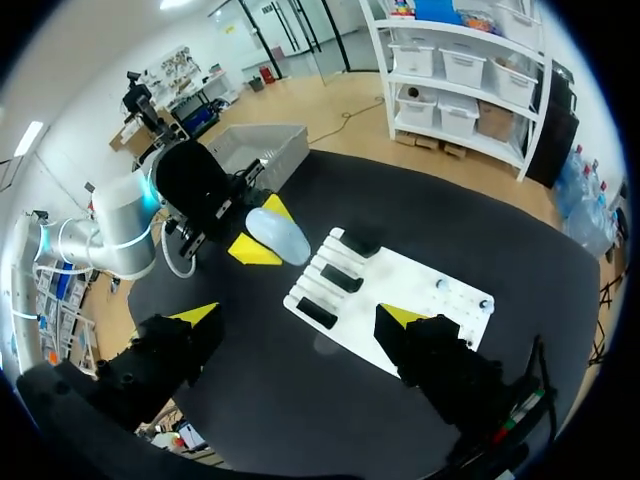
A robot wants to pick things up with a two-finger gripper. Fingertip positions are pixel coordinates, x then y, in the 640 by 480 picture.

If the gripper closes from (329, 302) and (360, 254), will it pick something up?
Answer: No

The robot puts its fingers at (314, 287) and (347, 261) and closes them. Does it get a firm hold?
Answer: Yes

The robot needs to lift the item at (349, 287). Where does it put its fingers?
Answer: [[335, 294], [351, 270]]

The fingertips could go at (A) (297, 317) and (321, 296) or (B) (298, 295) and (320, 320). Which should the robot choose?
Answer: A

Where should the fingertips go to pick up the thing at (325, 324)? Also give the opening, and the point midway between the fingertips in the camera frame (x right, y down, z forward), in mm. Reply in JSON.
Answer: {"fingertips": [[312, 327], [328, 303]], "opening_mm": 42, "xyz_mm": [19, 116, 285]}

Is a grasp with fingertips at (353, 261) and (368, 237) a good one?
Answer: Yes

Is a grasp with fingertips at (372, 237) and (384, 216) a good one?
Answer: No

